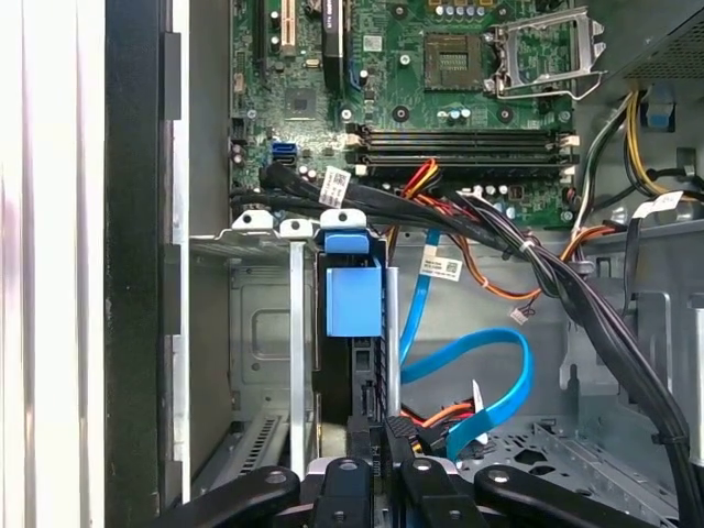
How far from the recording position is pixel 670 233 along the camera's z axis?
218 mm

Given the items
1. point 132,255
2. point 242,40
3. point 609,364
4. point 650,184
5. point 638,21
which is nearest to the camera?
point 132,255

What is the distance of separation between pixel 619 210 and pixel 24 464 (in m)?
0.478

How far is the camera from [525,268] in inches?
12.71

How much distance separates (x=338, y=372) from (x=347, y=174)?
0.107 m

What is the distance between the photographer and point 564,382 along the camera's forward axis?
0.267 metres

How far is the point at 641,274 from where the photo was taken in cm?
24.3

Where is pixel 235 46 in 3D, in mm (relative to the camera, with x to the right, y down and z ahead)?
(-81, -158, 308)

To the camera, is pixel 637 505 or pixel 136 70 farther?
pixel 637 505

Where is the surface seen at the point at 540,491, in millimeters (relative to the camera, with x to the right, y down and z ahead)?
(45, 53, 103)

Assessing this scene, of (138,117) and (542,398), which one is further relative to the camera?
(542,398)

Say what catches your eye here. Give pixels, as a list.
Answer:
- blue cable (526,366)
- black plug (416,444)

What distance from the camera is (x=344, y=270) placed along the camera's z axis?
168 millimetres

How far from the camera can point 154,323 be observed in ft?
0.484

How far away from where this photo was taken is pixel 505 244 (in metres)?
0.256

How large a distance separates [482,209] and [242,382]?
0.671 ft

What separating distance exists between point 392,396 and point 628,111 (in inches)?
10.60

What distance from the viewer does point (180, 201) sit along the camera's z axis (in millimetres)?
155
